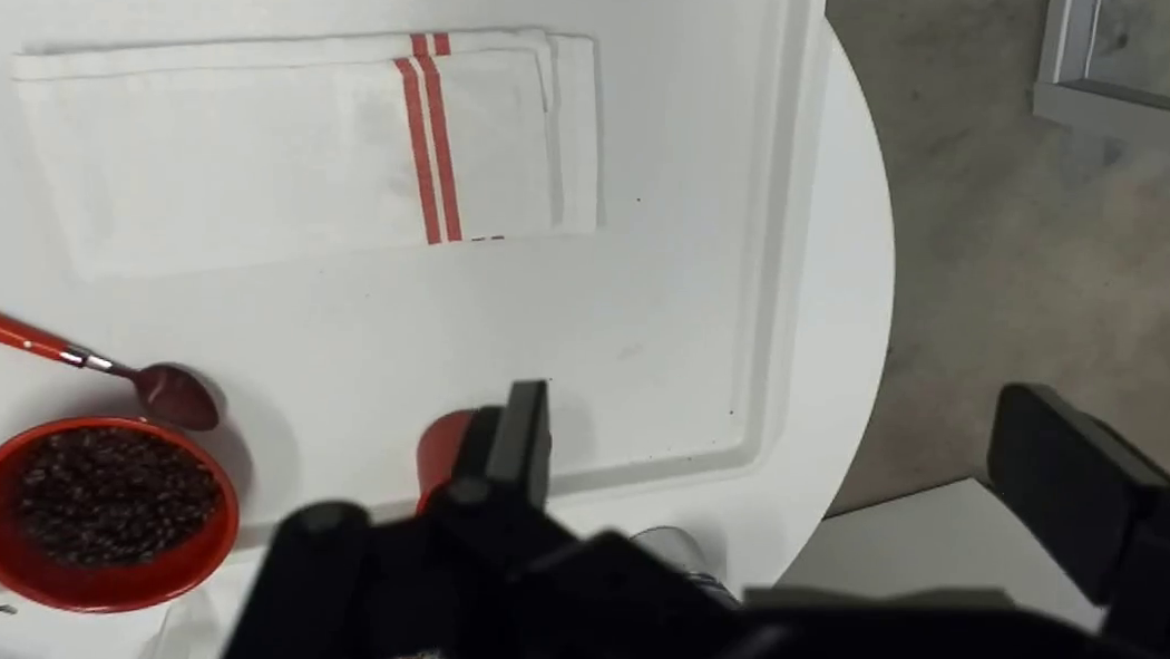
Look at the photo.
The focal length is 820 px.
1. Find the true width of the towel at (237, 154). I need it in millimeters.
138 millimeters.
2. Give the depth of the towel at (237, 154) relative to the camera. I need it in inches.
20.3 inches.
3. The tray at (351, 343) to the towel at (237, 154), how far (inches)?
5.9 inches.
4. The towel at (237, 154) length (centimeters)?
34.5 centimeters.
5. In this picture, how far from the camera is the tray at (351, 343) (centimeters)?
58.7 centimeters.
